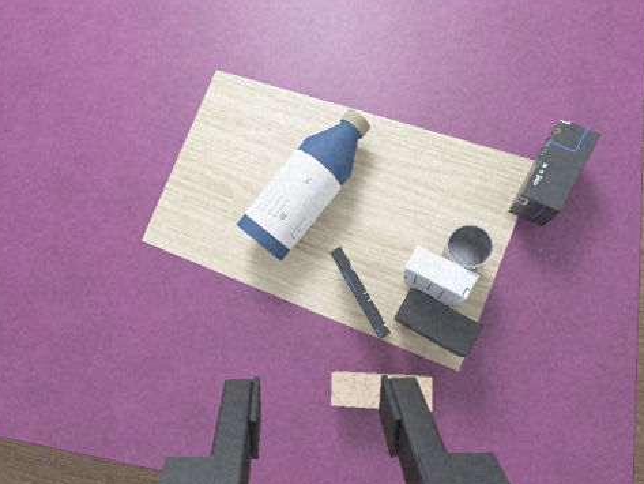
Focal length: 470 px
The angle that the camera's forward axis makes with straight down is 15°.
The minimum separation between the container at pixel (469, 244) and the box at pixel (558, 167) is 1.8 inches.
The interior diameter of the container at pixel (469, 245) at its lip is 1.5 inches.
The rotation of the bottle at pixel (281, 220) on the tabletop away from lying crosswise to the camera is 50°.
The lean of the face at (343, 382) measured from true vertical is 90°.
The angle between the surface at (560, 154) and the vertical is 90°.
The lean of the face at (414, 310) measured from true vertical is 90°.
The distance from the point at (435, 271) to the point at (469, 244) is 3.9 inches.
